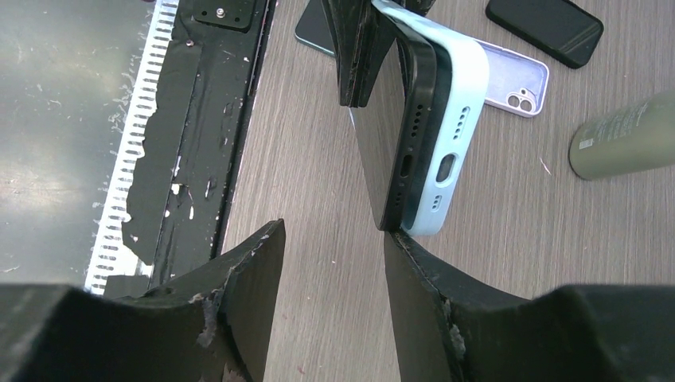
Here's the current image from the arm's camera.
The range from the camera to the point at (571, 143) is 44 cm.
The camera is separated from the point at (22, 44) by 40 cm.
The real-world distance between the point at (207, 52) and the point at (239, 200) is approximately 18 cm.
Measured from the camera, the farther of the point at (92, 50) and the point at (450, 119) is the point at (92, 50).
